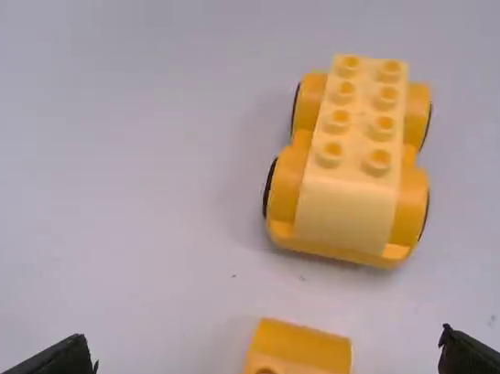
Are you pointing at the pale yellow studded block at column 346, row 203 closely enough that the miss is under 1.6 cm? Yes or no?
no
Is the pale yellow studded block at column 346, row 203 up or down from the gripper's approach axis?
up
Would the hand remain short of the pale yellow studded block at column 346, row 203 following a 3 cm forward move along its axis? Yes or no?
yes
